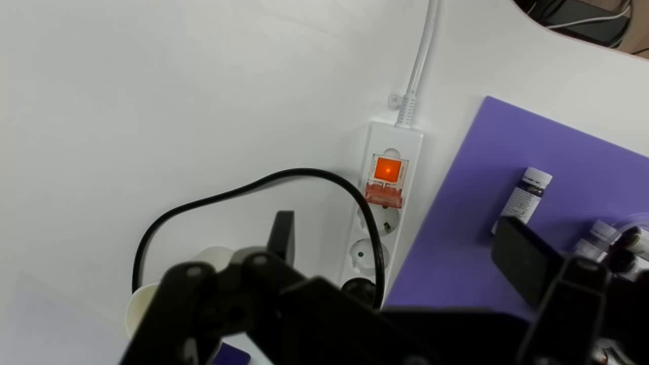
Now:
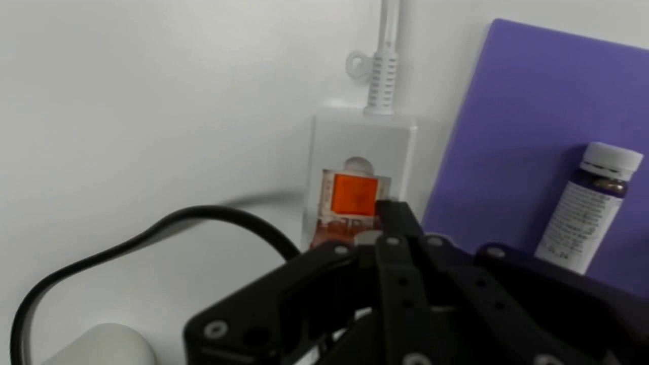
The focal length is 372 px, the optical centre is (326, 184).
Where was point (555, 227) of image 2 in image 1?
[505, 211]
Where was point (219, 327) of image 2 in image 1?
on the gripper
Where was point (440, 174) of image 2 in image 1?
[445, 173]
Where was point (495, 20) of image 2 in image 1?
[487, 96]
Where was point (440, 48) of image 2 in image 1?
[456, 103]
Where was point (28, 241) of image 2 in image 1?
[168, 182]
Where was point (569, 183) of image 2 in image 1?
[515, 187]
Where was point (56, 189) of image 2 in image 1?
[199, 150]
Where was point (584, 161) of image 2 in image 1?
[524, 176]
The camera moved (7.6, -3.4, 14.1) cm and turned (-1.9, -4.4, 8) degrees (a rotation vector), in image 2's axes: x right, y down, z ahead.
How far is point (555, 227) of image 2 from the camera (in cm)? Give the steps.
Match in image 1: (505, 211)
Lens distortion: small
Corrected for the turn = (505, 211) rotated by (1.9, 4.4, -8) degrees = (543, 171)
Shift in y = 171 − 227 = -56 px
Pixels from centre = 171 − 184 = -13 px
Depth = (focal length × move down − pixels from centre × move ahead) ÷ shift = (372 × (-3.4) − (-13) × 14.1) ÷ (-56) = (-1264.8 − (-183.3)) ÷ (-56) = -1081.5 ÷ (-56) = 19.3 cm
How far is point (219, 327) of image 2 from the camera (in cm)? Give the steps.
Match in image 1: it moves with the camera, so can't triangulate
Depth by eye ≈ 8.6 cm
